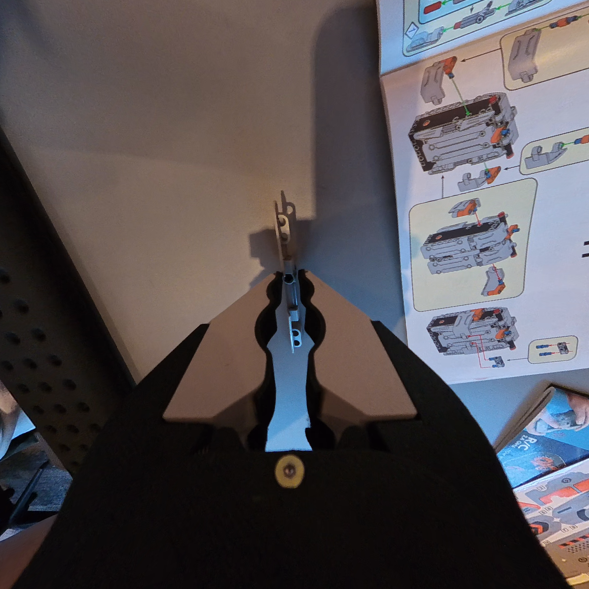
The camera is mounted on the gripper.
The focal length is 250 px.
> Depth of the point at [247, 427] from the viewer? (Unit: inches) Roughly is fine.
3
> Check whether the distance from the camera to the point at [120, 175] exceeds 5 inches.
Yes
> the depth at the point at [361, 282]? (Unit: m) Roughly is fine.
0.16
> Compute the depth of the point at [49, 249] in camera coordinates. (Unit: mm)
166
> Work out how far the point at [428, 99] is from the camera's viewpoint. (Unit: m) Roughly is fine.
0.12
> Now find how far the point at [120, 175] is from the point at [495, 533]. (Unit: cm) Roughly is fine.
21
